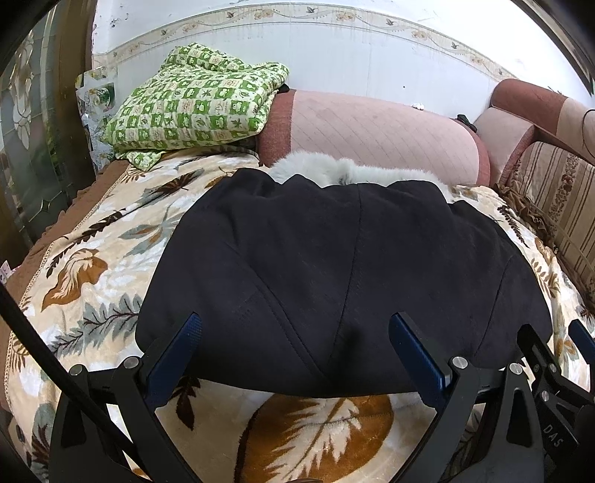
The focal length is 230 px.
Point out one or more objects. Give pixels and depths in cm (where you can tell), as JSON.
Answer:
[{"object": "glass cabinet door", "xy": [26, 130]}, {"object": "folded green checked quilt", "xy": [193, 104], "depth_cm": 42.8}, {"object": "pink sofa bolster", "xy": [372, 134], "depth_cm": 53.9}, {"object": "large black coat", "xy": [334, 268], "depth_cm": 16.1}, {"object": "grey fur collar", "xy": [334, 171], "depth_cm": 35.0}, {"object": "leaf-patterned blanket", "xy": [93, 268]}]

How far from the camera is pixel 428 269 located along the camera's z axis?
162 millimetres

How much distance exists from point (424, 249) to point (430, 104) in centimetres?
88.1

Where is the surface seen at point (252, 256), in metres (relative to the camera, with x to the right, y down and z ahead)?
(-0.035, 0.007, 0.180)

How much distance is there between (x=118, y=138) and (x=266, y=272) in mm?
664

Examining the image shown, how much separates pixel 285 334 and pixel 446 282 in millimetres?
133

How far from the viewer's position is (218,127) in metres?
0.463

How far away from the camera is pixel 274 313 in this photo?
15.2 cm

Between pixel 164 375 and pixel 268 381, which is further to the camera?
pixel 268 381

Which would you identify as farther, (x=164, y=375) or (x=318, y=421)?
(x=318, y=421)

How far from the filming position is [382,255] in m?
0.166

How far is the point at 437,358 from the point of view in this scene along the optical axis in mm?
67

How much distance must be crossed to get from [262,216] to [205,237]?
0.195 feet

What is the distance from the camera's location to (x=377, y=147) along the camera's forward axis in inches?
21.60

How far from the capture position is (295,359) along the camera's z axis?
0.139m

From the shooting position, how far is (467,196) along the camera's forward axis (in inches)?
20.75

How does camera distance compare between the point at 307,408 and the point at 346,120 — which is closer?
the point at 307,408

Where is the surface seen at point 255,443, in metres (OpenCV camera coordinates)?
(-0.031, 0.152, 0.129)
